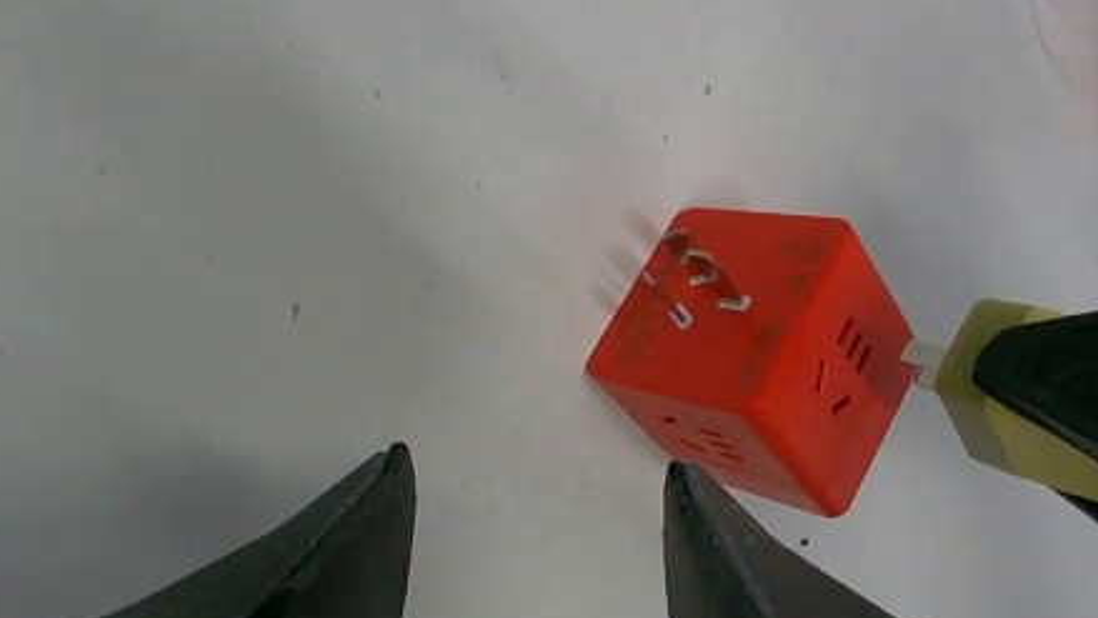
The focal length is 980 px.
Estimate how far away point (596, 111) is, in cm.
25.9
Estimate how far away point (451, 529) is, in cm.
24.9
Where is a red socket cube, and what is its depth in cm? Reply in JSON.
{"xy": [756, 344], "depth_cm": 24.0}
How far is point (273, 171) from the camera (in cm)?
20.2
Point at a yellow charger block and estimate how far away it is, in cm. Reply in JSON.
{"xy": [1006, 441], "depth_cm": 21.1}
